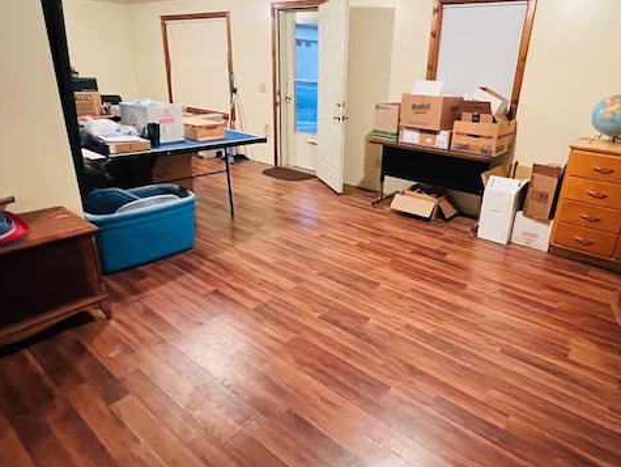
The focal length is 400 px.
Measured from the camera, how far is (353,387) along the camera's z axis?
186cm

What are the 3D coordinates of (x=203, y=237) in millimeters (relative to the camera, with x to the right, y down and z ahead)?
(-888, 28, 3464)

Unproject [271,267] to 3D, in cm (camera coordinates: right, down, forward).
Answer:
(-27, 25, 296)

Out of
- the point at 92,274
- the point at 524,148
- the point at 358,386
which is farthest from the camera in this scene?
the point at 524,148

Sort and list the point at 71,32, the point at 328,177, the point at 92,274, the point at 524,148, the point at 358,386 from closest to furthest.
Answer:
the point at 358,386 < the point at 92,274 < the point at 524,148 < the point at 328,177 < the point at 71,32

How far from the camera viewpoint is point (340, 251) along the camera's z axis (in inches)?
127

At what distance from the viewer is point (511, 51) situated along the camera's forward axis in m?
3.40

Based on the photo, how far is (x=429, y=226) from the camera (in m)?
3.73

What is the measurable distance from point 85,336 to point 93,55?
6353 mm

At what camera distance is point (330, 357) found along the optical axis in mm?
2053

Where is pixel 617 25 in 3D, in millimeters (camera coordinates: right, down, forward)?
(2376, -1606, 2787)

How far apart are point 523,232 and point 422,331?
1680 mm

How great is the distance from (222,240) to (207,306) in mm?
1005

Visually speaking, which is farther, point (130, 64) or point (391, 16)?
point (130, 64)

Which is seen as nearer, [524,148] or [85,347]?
[85,347]

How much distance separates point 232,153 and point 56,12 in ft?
13.0

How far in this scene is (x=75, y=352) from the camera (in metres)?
2.13

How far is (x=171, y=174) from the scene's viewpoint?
3.86 m

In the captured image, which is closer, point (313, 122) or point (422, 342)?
point (422, 342)

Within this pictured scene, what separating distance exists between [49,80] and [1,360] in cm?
143

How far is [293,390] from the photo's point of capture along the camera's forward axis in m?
1.85

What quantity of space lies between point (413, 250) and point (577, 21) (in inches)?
89.9

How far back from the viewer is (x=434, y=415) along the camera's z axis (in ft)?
5.57
